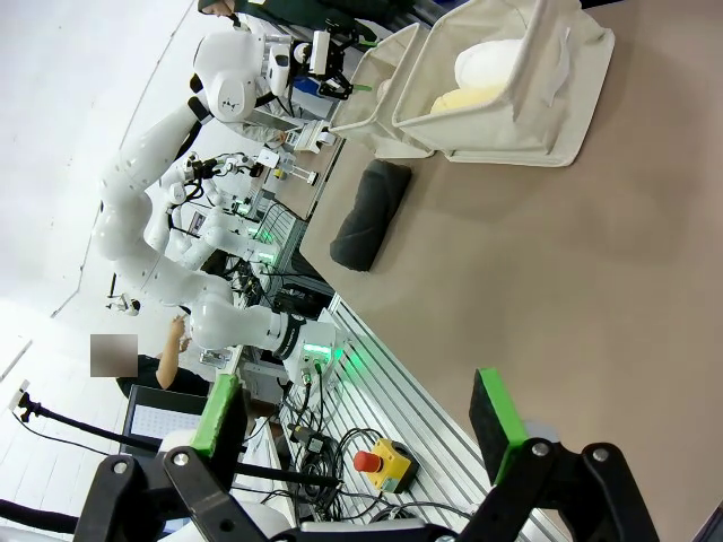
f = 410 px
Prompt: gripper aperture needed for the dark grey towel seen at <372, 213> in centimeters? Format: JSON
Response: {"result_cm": 7.0}

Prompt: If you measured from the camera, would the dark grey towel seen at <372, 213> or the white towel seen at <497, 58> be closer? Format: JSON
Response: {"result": "white towel"}

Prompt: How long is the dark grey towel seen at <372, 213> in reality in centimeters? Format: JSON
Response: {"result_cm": 20.9}

